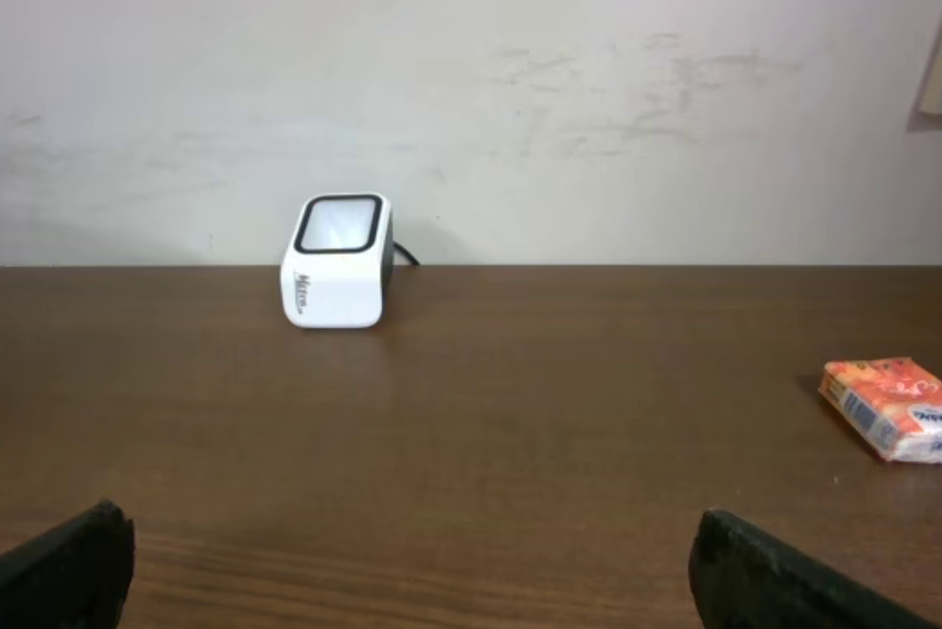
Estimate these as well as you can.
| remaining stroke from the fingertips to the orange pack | 22.0 centimeters. |
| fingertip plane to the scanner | 40.6 centimeters. |
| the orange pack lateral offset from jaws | 29.1 centimeters to the right. |
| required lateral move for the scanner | Left. |
